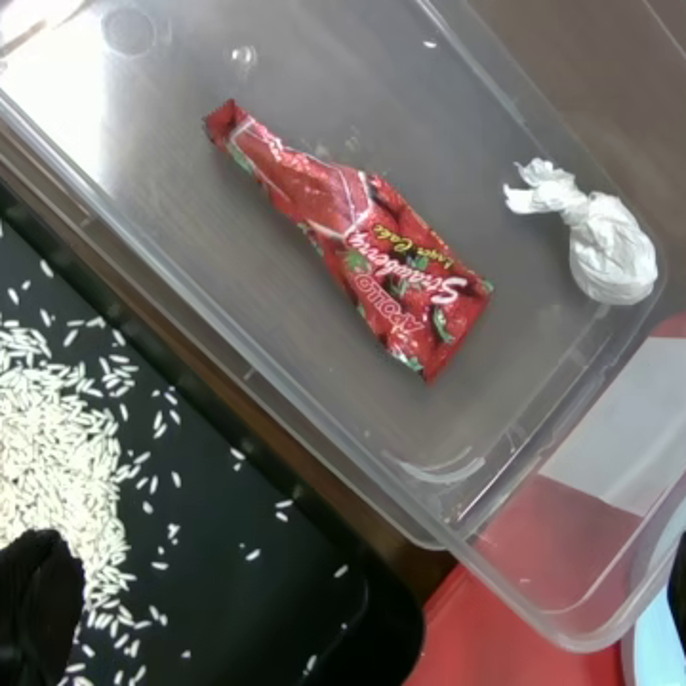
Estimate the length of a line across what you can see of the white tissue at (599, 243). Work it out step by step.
Real size ≈ 7.9 cm
Opposite edges: (528, 164), (647, 296)
Apparent size = √((647 - 528)² + (296 - 164)²) = 178 px
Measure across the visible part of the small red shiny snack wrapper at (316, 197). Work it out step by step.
Real size ≈ 13.4 cm
Opposite edges: (223, 106), (461, 340)
Apparent size = √((461 - 223)² + (340 - 106)²) = 334 px
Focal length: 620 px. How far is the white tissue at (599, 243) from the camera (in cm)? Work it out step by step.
Distance from the camera = focal length × real size / apparent size = 620 × 7.9 / 178 = 27.5 cm
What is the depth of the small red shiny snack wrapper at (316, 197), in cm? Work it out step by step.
Distance from the camera = focal length × real size / apparent size = 620 × 13.4 / 334 = 24.9 cm
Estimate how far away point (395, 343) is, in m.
0.253
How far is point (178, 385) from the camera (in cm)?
24.1
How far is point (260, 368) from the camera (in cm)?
16.0
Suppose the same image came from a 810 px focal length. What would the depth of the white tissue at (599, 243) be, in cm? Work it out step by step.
Distance from the camera = focal length × real size / apparent size = 810 × 7.9 / 178 = 35.9 cm
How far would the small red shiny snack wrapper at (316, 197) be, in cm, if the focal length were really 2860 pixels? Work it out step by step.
Distance from the camera = focal length × real size / apparent size = 2860 × 13.4 / 334 = 114.7 cm
